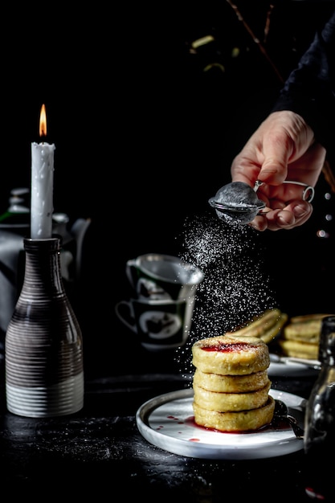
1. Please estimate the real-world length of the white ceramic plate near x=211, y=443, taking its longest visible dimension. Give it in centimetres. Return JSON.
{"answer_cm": 15.6}
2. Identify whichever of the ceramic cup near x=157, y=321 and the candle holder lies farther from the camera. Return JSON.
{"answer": "ceramic cup"}
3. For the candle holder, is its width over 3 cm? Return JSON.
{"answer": true}
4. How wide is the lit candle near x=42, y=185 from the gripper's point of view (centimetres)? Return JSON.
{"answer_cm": 2.1}
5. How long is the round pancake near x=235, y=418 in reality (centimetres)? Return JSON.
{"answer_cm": 7.4}
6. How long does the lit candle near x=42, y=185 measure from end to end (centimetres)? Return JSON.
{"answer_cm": 13.4}
